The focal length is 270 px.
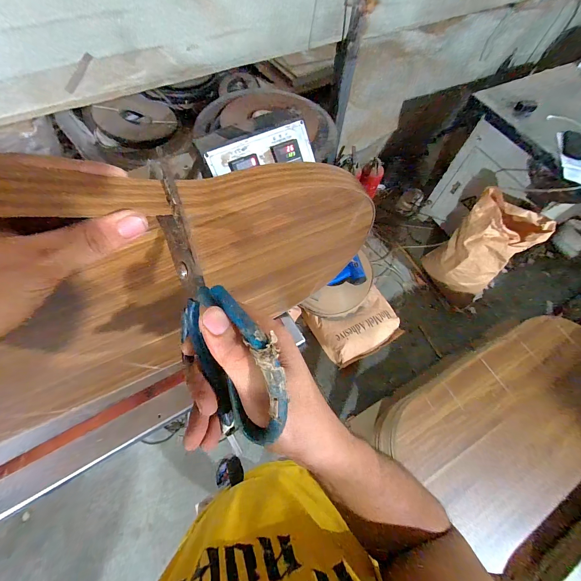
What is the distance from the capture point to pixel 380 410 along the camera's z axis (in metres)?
1.30

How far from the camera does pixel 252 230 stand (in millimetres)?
285

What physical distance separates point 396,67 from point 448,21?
0.888 ft

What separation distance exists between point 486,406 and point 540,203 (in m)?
0.92

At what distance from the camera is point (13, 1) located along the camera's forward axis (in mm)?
739

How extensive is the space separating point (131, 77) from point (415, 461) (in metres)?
1.72

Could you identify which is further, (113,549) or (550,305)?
(550,305)

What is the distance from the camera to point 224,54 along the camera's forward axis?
40.50 inches

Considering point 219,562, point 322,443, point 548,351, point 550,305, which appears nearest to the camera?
point 322,443

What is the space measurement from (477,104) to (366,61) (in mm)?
602

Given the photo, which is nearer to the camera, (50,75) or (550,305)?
(50,75)

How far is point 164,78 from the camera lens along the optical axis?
0.98 m

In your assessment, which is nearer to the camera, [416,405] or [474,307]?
[416,405]

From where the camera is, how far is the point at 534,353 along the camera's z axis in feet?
3.90

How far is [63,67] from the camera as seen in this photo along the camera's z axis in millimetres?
852

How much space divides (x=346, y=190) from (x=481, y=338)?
1.60 metres

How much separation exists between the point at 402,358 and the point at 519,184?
1065 mm

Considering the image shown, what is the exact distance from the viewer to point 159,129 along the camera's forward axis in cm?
158.6

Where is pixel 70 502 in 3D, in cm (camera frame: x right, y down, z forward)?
(-96.7, 93.0, 119.2)

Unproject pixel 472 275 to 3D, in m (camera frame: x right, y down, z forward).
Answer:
(1.007, -0.084, 1.496)

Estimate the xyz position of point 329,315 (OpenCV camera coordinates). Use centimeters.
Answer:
(19.7, 12.8, 136.5)

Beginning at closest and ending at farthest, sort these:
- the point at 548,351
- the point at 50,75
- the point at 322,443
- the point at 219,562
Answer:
the point at 322,443, the point at 219,562, the point at 50,75, the point at 548,351

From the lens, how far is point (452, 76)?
5.301 feet
